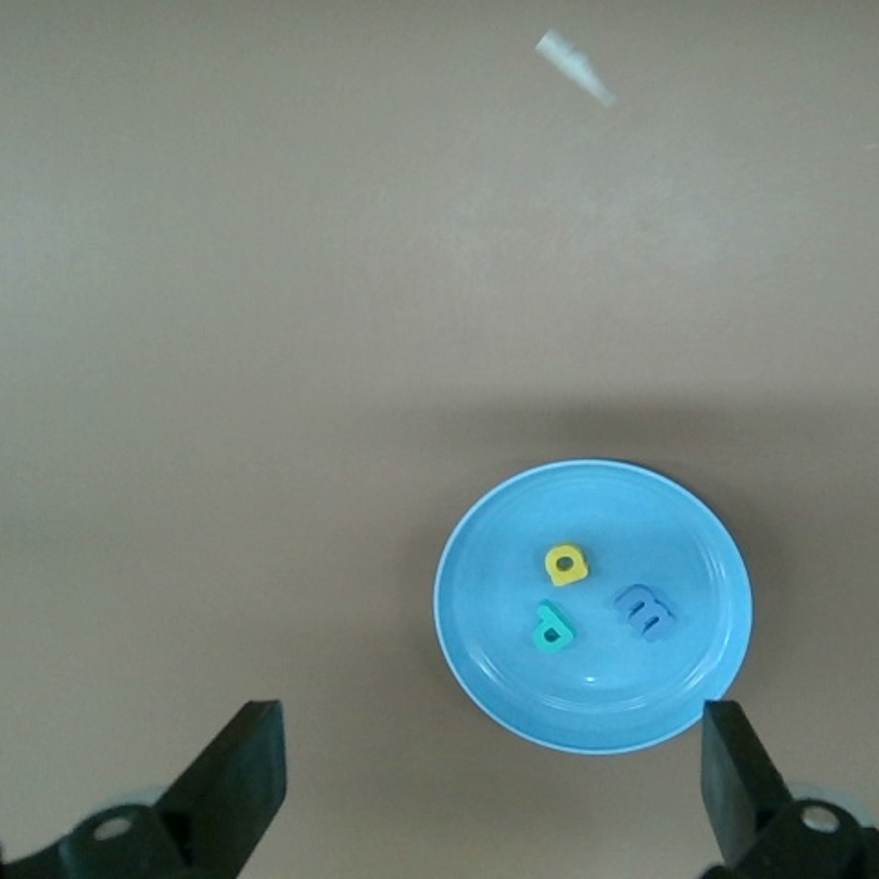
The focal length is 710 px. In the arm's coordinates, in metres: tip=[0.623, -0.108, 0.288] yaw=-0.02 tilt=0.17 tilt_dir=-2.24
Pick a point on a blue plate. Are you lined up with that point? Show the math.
Blue plate: at (605, 663)
Spot straight below the gripper: (573, 440)
Error right in the picture ≈ 0.021 m
Error up in the picture ≈ -0.148 m
Picture right, in the arm's axes = (cos(yaw), sin(yaw)) = (cos(-0.02), sin(-0.02)) = (1.000, -0.020)
Picture up, in the arm's axes = (-sin(yaw), cos(yaw)) = (0.020, 1.000)
Move = error right × picture right + error up × picture up = 0.021 × (1.000, -0.020) + (-0.148) × (0.020, 1.000) = (0.018, -0.148) m
Goal = tip + move = (0.623, -0.108) + (0.018, -0.148) = (0.641, -0.256) m
Length of the move = √(0.018² + (-0.148)²) = 0.149 m
Lined up (within 0.02 m)? 0.149 ≥ 0.02, so no
